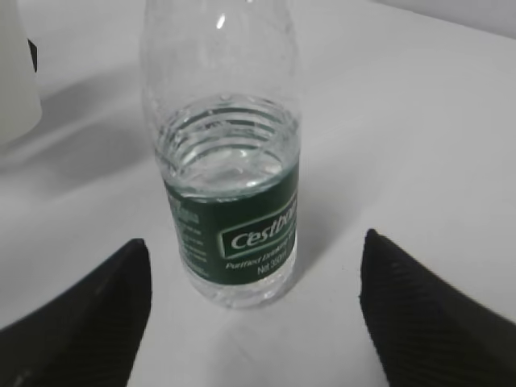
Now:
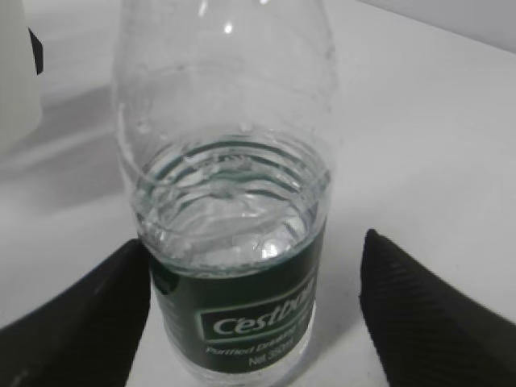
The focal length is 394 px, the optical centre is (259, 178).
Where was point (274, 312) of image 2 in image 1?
[273, 225]
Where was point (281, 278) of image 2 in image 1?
[275, 197]
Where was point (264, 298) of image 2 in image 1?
[265, 214]
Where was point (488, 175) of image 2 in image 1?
[418, 120]
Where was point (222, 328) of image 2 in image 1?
[237, 243]
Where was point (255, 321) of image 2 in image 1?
[260, 234]
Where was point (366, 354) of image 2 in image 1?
[341, 264]
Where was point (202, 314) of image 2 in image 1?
[223, 234]
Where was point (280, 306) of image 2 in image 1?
[277, 221]
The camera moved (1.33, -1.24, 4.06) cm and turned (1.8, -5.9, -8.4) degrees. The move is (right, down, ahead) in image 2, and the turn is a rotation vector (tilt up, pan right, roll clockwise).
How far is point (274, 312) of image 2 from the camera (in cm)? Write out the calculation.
Same point in image 1: (273, 225)
Lens distortion: small
With the camera's turn undone = (273, 225) rotated by (-1.8, 5.9, 8.4) degrees = (306, 243)
Disparity in y = 243 - 312 = -69 px
Pixels from centre = 243 - 178 = 65 px
Depth = (focal length × move down - pixels from centre × move ahead) / disparity = (394 × (-1.24) - 65 × 4.06) / (-69) = (-488.56 - 263.9) / (-69) = -752.46 / (-69) = 10.9 cm
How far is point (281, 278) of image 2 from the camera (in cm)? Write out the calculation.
Same point in image 1: (275, 197)
Lens distortion: small
With the camera's turn undone = (275, 197) rotated by (-1.8, 5.9, 8.4) degrees = (312, 215)
Disparity in y = 215 - 278 = -63 px
Pixels from centre = 215 - 178 = 37 px
Depth = (focal length × move down - pixels from centre × move ahead) / disparity = (394 × (-1.24) - 37 × 4.06) / (-63) = (-488.56 - 150.22) / (-63) = -638.78 / (-63) = 10.1 cm
